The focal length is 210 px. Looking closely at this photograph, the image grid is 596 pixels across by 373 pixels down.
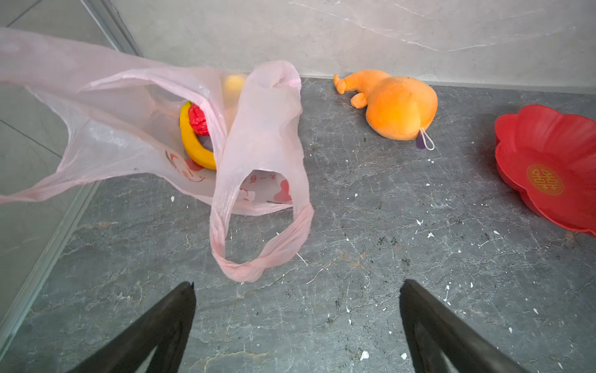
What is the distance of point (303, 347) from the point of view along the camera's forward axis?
0.922ft

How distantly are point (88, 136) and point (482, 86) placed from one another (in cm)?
74.6

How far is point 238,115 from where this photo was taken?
28.0cm

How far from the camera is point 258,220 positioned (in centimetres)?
36.1

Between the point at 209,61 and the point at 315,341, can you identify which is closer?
the point at 315,341

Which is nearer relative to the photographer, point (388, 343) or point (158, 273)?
point (388, 343)

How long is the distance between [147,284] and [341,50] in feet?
1.867

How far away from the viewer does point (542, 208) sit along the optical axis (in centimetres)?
36.3

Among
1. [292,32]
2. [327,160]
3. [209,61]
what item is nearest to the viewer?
[327,160]

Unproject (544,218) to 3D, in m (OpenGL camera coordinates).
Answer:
(0.427, -0.067, -0.360)

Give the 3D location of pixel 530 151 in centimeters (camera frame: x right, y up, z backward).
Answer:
(47.2, 4.7, -42.2)

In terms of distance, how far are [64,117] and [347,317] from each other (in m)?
0.393

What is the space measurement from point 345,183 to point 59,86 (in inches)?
14.80

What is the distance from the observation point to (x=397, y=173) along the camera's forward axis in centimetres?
40.1

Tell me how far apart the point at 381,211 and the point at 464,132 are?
0.267 metres

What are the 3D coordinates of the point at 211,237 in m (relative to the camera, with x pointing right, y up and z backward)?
(-0.093, -0.061, -0.225)

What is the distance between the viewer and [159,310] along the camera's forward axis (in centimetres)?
7.3

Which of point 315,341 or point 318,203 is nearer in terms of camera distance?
point 315,341

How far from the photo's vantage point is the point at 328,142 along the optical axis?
1.422 feet

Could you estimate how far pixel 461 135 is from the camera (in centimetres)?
44.2

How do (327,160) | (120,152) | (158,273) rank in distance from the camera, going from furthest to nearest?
(327,160) → (158,273) → (120,152)

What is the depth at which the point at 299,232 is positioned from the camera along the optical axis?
0.197m
